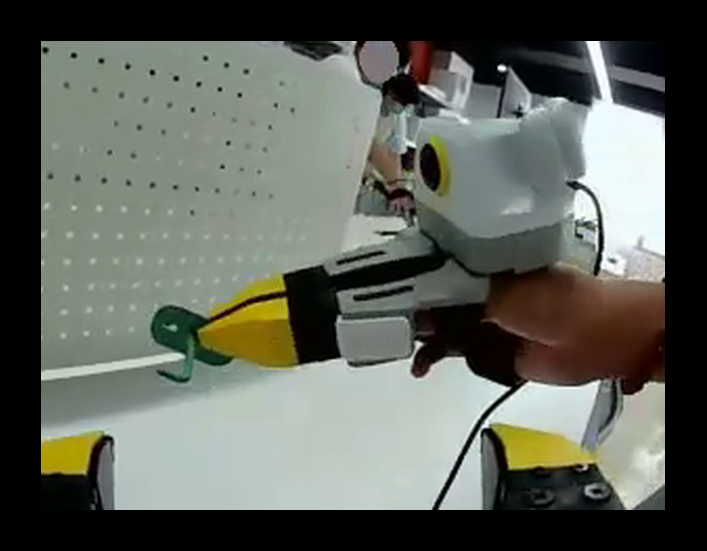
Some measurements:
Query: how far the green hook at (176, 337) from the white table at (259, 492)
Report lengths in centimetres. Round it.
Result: 20 centimetres
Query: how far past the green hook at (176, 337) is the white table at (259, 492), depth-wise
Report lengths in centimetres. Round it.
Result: 13 centimetres
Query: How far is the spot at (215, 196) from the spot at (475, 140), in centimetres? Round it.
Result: 33 centimetres
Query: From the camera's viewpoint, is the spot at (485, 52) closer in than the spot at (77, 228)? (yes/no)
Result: No
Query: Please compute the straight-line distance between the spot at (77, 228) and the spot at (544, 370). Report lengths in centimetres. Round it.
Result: 37 centimetres
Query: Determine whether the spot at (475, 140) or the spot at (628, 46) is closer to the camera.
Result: The spot at (475, 140)
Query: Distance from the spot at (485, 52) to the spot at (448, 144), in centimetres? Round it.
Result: 578 centimetres
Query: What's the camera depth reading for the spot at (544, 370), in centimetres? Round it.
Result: 22 centimetres
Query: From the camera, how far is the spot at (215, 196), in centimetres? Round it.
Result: 44 centimetres
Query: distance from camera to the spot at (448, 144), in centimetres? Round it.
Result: 19 centimetres
